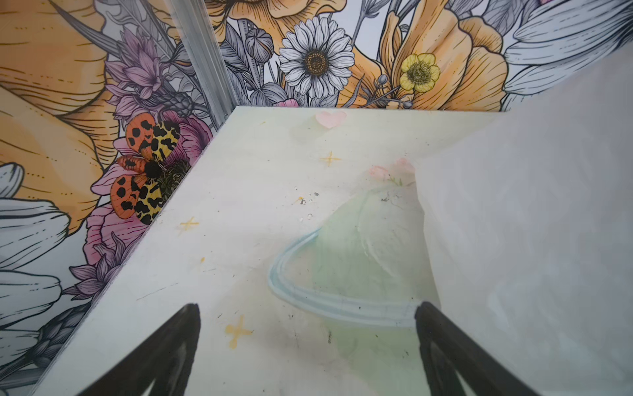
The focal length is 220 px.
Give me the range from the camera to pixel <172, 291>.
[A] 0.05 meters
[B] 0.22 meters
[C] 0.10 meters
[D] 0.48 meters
[B] 0.22 meters
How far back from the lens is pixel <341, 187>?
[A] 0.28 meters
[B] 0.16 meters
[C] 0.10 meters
[A] 0.28 meters
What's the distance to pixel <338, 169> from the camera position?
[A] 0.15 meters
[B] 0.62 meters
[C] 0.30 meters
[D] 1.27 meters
[C] 0.30 meters
